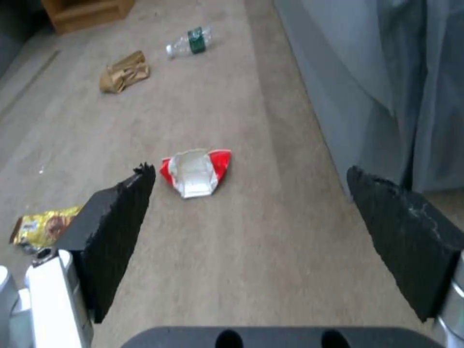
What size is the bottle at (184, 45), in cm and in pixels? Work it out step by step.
Actual size ≈ 17.7 cm
Opposite edges: (167, 54), (211, 34)
Size in the image = sqrt((211 - 167)^2 + (54 - 34)^2) = 48 px
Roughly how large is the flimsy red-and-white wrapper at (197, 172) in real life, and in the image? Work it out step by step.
Actual size ≈ 13.5 cm
Opposite edges: (164, 177), (226, 169)
Size in the image = sqrt((226 - 164)^2 + (177 - 169)^2) = 63 px
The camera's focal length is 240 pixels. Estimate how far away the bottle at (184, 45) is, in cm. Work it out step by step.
Distance from the camera = focal length * actual size / size in the image = 240 * 17.7 / 48 = 88.5 cm
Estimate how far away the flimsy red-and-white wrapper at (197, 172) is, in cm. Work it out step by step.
Distance from the camera = focal length * actual size / size in the image = 240 * 13.5 / 63 = 51.4 cm
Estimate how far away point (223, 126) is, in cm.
62.5
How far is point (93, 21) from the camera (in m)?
1.32
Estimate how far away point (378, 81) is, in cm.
27.6
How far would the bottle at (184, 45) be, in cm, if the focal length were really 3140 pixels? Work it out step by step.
Distance from the camera = focal length * actual size / size in the image = 3140 * 17.7 / 48 = 1157.9 cm
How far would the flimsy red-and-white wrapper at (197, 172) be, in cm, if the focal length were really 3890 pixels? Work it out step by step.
Distance from the camera = focal length * actual size / size in the image = 3890 * 13.5 / 63 = 833.6 cm
